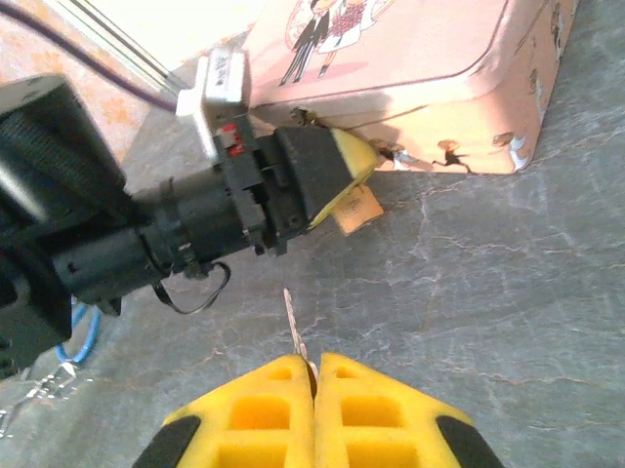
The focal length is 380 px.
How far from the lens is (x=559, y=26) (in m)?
0.22

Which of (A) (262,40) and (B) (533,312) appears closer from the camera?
(B) (533,312)

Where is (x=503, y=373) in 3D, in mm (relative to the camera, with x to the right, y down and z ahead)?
(91, 70, 185)

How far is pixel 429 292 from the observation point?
227mm

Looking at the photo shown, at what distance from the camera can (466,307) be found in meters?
0.21

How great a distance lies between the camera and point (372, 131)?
0.24 meters

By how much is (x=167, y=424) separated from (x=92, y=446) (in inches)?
15.54

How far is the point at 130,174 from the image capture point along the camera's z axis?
0.63 m

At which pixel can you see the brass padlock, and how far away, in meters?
(357, 208), 0.251 meters

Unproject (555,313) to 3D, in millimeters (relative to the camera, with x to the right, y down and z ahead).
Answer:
(115, 40, 183)

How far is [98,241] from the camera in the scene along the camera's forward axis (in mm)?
204

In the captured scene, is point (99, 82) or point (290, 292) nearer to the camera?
point (290, 292)

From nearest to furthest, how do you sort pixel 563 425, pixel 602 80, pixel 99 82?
1. pixel 563 425
2. pixel 602 80
3. pixel 99 82

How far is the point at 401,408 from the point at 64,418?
484mm

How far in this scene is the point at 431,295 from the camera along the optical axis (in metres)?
0.23

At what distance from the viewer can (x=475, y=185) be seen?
0.784ft

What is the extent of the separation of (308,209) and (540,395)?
0.15 m

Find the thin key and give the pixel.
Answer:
(293, 327)

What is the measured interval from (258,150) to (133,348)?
11.48 inches
